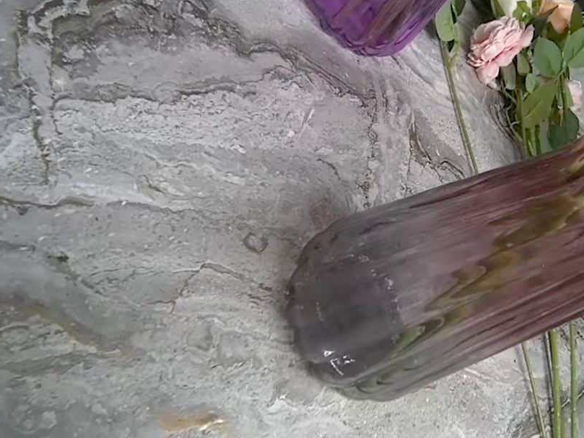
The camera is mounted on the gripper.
How far apart are the surface at (x=216, y=306) and the surface at (x=486, y=353) in real space, point to point? Around 13.6 cm
How far apart are the surface at (x=495, y=197) and the surface at (x=9, y=118) in real space, point to point? Around 20.9 cm
How far apart are the surface at (x=509, y=398) and the surface at (x=473, y=242) in real space, point to point? Around 22.5 cm
Say which is more distant from the camera: the surface at (x=216, y=306) or the surface at (x=473, y=242). The surface at (x=216, y=306)
